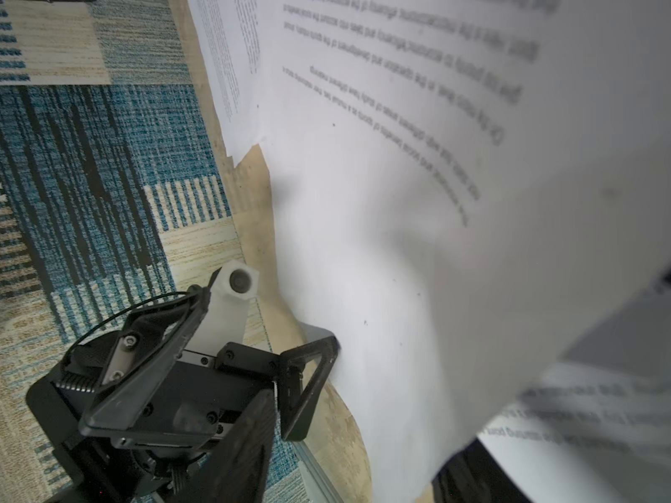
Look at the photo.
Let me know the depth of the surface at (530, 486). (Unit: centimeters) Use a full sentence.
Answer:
By my estimate, the surface at (530, 486) is 9.6 cm from the camera.
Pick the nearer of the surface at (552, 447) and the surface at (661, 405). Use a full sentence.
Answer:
Out of the surface at (552, 447) and the surface at (661, 405), closest to the camera is the surface at (661, 405).
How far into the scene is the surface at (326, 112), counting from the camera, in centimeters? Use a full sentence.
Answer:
From where the picture was taken, the surface at (326, 112) is about 13.5 cm away.
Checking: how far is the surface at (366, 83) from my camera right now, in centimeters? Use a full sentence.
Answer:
The surface at (366, 83) has a depth from the camera of 10.5 cm.
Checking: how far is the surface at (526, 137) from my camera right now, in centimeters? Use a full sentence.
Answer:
The estimated depth of the surface at (526, 137) from the camera is 6.5 cm.
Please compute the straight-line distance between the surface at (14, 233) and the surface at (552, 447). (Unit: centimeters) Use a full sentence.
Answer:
A string stretched from the surface at (14, 233) to the surface at (552, 447) would measure 57.2 cm.
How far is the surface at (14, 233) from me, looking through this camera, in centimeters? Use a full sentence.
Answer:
Seen from the camera, the surface at (14, 233) lies at a depth of 38.7 cm.
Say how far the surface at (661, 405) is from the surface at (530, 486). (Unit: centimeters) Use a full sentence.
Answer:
The surface at (661, 405) and the surface at (530, 486) sit about 5.8 cm from each other.
